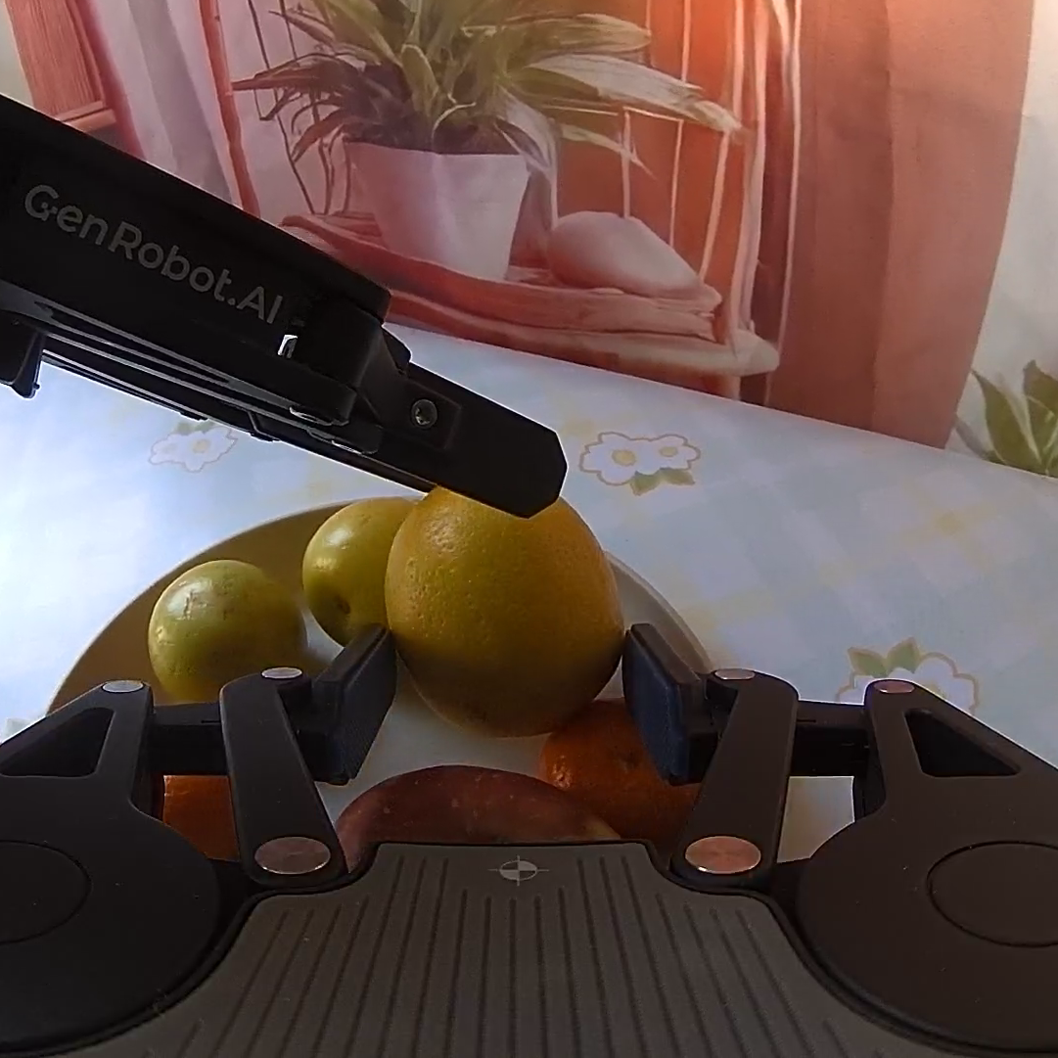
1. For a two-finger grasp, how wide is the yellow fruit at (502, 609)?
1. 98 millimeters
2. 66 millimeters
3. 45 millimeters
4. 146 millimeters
3. 45 millimeters
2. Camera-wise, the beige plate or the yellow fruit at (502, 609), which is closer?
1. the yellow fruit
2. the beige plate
1. the yellow fruit
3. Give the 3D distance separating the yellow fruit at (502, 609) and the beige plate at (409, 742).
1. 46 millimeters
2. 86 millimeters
2. 86 millimeters
